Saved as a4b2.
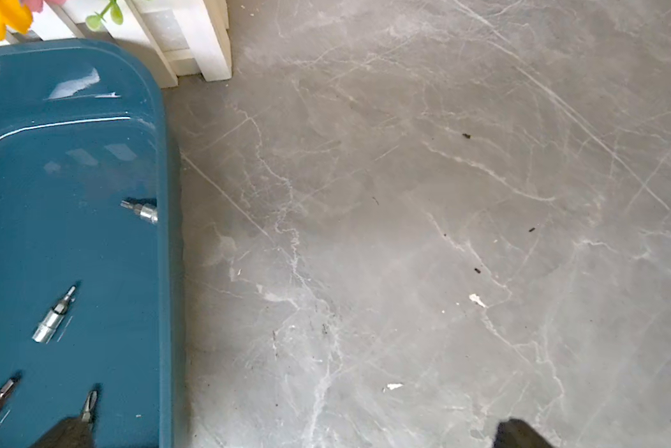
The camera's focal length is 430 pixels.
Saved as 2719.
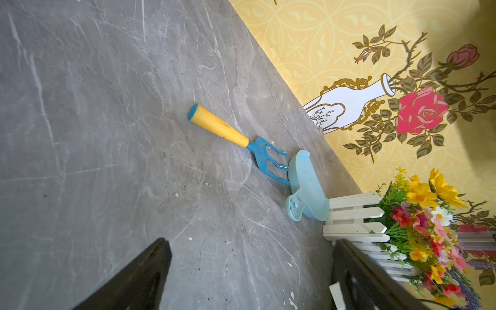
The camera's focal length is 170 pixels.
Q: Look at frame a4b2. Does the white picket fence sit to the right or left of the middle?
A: left
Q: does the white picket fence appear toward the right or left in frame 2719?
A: right
